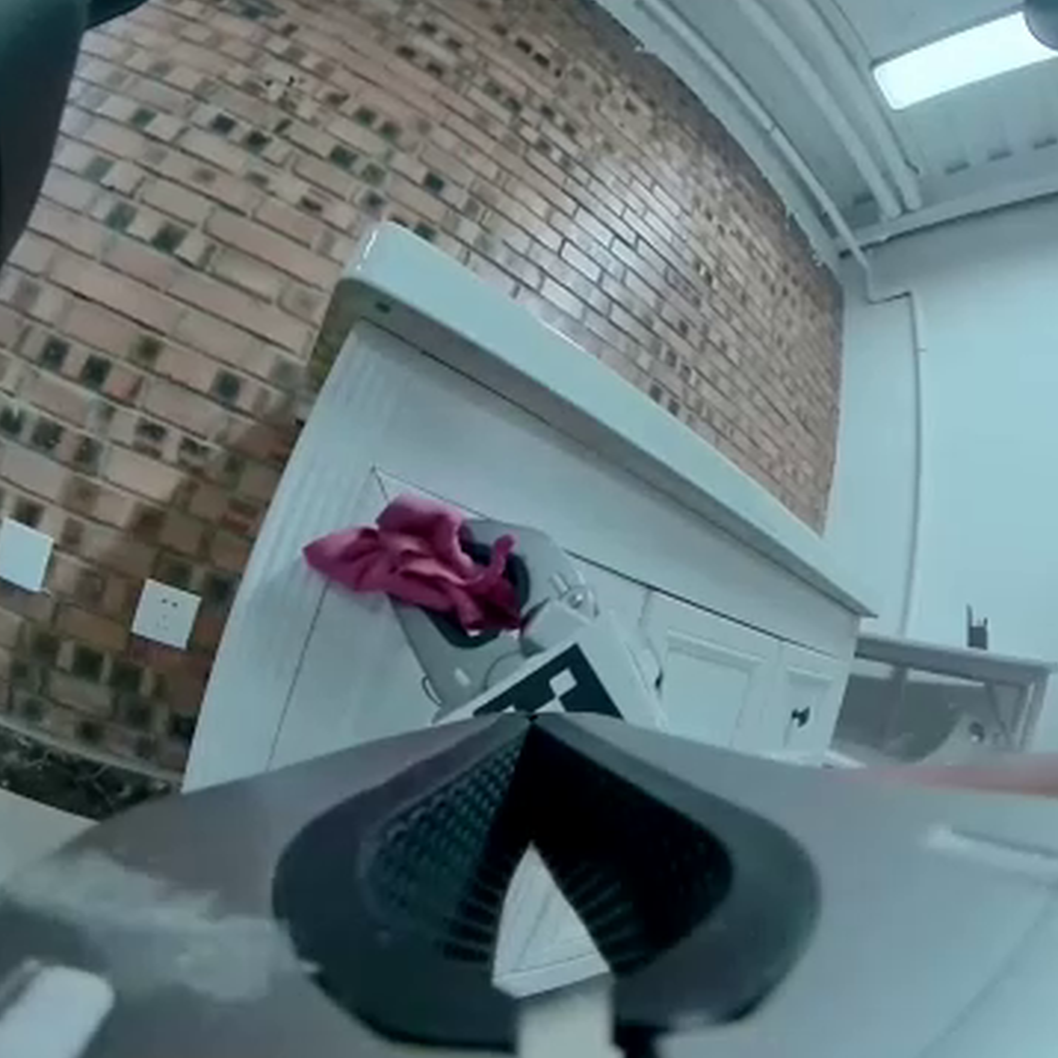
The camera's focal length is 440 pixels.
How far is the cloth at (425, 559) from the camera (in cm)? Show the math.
Real span: about 6.1 cm
Opposite edges: (407, 607), (447, 505)
Span in pixels = sqrt((447 - 407)^2 + (607 - 505)^2) = 110 px
Depth = focal length * real span / span in pixels = 440 * 6.1 / 110 = 24.4 cm
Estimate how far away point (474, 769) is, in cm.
8.0
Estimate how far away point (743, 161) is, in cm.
145.4
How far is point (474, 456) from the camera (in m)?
0.32
